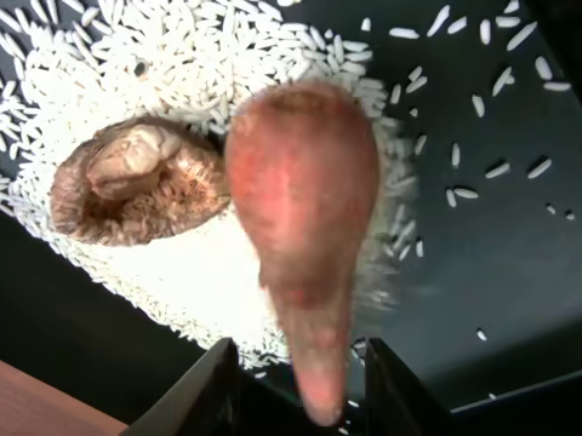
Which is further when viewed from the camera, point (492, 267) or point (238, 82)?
point (492, 267)

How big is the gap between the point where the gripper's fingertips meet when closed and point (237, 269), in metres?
0.06

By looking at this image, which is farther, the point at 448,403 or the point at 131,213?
the point at 448,403

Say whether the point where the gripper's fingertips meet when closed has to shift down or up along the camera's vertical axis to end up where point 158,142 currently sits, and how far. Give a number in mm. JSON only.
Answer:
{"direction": "up", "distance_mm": 52}

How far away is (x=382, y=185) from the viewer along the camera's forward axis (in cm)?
11.9

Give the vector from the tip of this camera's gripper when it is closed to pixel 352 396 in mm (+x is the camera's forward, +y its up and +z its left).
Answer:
(98, -55, -28)

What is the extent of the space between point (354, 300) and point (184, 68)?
100 mm

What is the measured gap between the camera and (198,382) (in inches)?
2.78

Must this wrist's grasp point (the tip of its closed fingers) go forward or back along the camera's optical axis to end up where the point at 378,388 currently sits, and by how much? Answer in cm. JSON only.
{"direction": "back", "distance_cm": 1.8}

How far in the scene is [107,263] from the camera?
15.2cm

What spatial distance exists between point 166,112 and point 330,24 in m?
0.05

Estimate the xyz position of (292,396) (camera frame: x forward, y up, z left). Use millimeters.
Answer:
(198, -91, -1)

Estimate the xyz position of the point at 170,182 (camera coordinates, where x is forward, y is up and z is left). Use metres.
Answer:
(0.106, 0.009, 0.032)

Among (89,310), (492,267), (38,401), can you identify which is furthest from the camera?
(38,401)

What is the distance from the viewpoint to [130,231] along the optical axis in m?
0.11

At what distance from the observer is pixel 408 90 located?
0.332ft

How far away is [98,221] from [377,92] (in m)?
0.08

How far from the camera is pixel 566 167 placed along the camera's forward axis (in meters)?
0.11

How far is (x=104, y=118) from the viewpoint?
116 millimetres

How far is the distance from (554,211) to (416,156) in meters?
0.05

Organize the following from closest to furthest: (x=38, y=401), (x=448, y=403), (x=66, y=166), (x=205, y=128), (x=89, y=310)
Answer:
(x=66, y=166), (x=205, y=128), (x=89, y=310), (x=448, y=403), (x=38, y=401)

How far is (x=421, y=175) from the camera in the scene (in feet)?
0.38

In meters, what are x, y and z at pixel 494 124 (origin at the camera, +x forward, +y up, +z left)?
(0.104, 0.025, -0.055)

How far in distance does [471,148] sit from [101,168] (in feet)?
0.31

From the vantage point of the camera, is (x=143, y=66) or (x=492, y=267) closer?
(x=143, y=66)

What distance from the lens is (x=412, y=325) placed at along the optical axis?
15.5cm

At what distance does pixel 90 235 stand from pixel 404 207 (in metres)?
0.09
